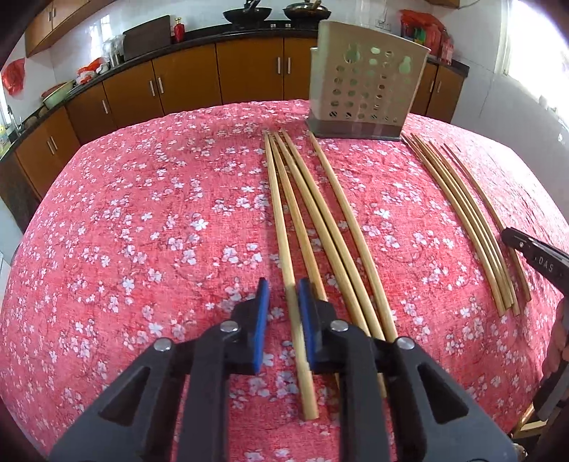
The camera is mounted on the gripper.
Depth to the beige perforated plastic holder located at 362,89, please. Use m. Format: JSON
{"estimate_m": 0.195}
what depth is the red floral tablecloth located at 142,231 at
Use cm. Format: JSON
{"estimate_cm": 15.7}
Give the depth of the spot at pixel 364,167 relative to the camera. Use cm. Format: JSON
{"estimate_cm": 21.1}
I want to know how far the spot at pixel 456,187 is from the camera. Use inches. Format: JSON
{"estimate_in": 7.8}
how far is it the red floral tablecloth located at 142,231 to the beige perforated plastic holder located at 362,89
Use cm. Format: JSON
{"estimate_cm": 26.5}
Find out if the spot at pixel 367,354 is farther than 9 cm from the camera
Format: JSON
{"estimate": false}
